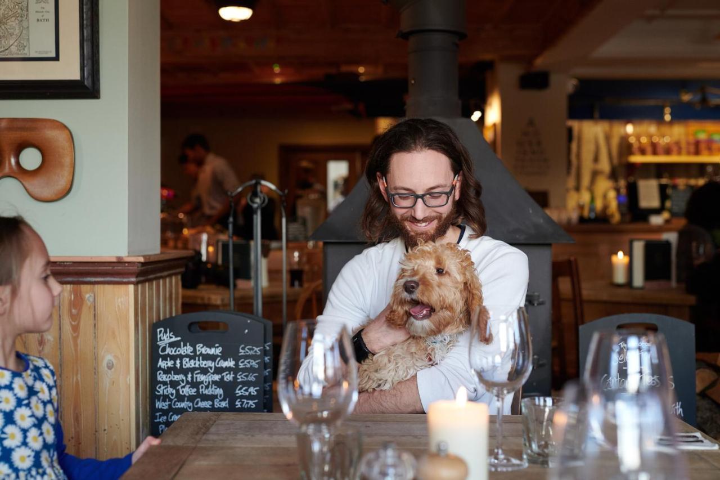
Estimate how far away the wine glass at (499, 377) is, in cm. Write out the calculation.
Edges: (500, 312), (500, 471)
Actual size ≈ 24.7 cm
Apparent size = 471 - 312 = 159 px
Focal length ≈ 720 px
Depth = focal length * actual size / apparent size = 720 * 24.7 / 159 = 111.8 cm
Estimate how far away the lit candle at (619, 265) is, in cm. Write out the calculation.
Edges: (619, 250), (619, 285)
Actual size ≈ 21.0 cm
Apparent size = 285 - 250 = 35 px
Depth = focal length * actual size / apparent size = 720 * 21.0 / 35 = 432.0 cm
